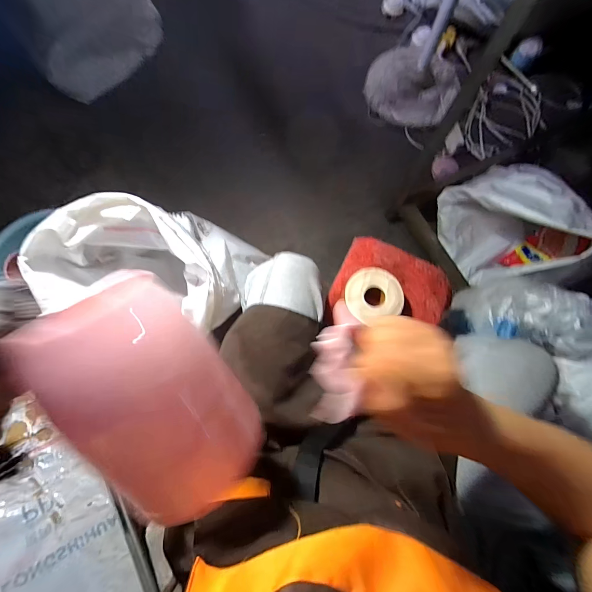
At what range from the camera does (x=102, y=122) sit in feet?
4.063

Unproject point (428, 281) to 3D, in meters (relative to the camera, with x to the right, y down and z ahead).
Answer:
(0.243, -0.023, 0.539)

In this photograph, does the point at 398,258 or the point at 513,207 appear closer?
the point at 398,258

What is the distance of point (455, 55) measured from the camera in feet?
4.134

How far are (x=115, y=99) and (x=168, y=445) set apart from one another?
1.480 m

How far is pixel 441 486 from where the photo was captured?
390 mm

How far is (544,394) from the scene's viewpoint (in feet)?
1.367

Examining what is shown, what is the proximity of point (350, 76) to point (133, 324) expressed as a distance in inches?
62.25

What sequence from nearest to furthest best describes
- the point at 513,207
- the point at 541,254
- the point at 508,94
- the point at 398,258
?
the point at 398,258
the point at 513,207
the point at 541,254
the point at 508,94

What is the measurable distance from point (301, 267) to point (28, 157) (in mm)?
1109

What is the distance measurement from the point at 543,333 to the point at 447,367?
59.0 cm

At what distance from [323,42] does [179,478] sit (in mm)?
1776

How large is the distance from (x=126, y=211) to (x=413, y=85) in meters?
1.106

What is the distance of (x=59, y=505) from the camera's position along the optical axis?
58.4 cm

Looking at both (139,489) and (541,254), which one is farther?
(541,254)

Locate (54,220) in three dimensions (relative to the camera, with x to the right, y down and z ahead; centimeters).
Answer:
(-44.9, -13.8, 55.1)

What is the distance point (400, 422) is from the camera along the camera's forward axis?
0.173 meters

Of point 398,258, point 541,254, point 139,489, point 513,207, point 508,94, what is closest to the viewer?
point 139,489

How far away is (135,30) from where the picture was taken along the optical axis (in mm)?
1119

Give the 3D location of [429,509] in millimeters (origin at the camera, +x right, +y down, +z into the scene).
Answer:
(179, 288, 375)

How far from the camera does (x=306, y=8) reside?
1.404m

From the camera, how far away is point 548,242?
85.5cm

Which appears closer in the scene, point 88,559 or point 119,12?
point 88,559
